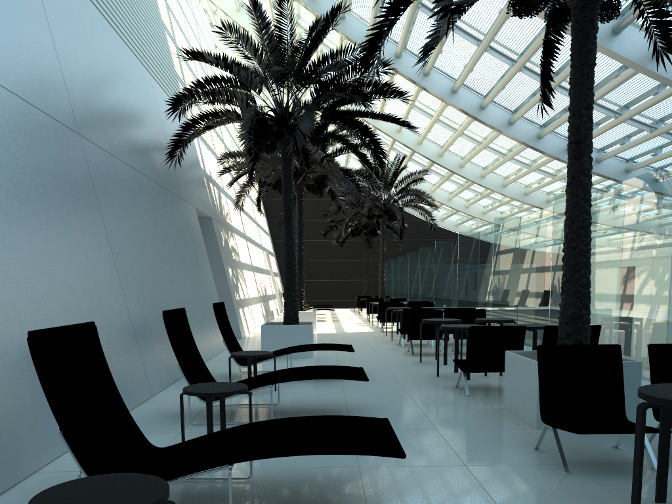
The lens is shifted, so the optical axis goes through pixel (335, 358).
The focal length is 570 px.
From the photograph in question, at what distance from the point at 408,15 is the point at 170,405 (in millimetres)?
12190

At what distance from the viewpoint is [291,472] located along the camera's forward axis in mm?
4262

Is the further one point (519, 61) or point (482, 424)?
point (519, 61)

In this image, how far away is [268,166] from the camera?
15308mm

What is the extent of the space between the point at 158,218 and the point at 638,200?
716 centimetres

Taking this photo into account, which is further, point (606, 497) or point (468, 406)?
point (468, 406)

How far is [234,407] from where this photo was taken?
21.6 ft

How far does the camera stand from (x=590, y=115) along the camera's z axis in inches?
222

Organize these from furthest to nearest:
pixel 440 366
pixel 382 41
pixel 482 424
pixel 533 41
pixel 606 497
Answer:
1. pixel 533 41
2. pixel 440 366
3. pixel 382 41
4. pixel 482 424
5. pixel 606 497

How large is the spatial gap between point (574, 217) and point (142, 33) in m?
10.3

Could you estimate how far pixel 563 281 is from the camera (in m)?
5.90

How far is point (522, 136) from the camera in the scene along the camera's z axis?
1690cm

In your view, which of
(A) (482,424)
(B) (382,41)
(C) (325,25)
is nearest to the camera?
(A) (482,424)

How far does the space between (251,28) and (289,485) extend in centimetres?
2282

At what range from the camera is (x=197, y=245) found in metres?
12.3

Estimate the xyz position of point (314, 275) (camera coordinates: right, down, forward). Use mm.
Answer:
(-1377, -5211, 35847)

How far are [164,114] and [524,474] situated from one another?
11082mm

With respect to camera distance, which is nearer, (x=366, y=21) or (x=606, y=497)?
(x=606, y=497)

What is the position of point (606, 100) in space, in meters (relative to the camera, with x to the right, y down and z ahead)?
(6.63, -6.32, 14.02)

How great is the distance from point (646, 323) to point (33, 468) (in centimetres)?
645

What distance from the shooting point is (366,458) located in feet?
15.1

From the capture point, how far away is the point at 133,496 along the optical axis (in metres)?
2.39

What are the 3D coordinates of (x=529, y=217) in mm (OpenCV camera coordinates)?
(3504, -2555, 10372)
